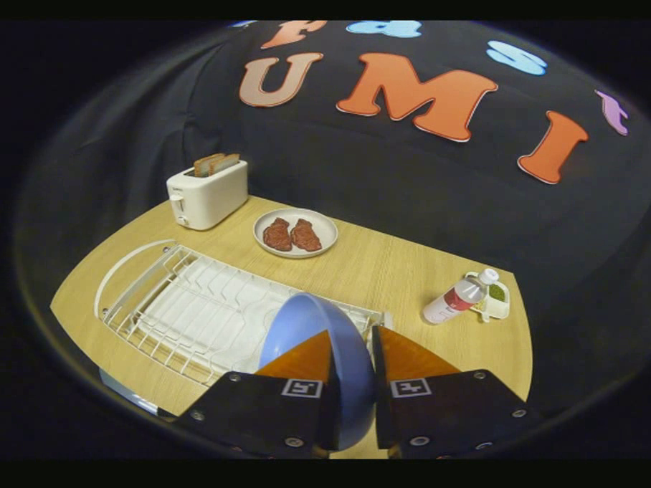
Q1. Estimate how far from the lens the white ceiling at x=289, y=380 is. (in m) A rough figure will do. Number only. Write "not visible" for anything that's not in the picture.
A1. not visible

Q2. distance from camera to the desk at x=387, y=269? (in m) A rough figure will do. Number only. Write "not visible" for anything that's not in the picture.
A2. 0.53

